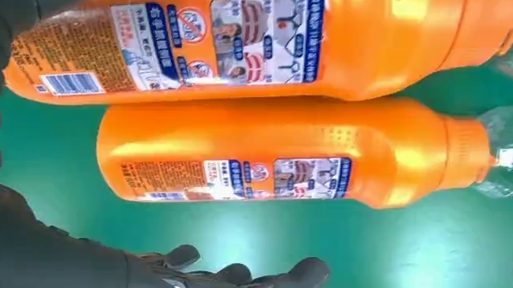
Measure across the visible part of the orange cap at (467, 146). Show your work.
Physical size ≈ 4.5 cm
Opposite edges: (464, 186), (470, 120)
Apparent size = √((470 − 464)² + (186 − 120)²) = 66 px
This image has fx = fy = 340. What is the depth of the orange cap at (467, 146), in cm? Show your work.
Depth = focal length × physical size ÷ apparent size = 340 × 4.5 ÷ 66 = 23.2 cm
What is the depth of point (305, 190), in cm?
24.3
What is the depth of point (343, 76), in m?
0.174
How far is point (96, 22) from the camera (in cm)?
16.2
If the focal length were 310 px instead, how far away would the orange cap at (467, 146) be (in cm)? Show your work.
Depth = focal length × physical size ÷ apparent size = 310 × 4.5 ÷ 66 = 21.1 cm
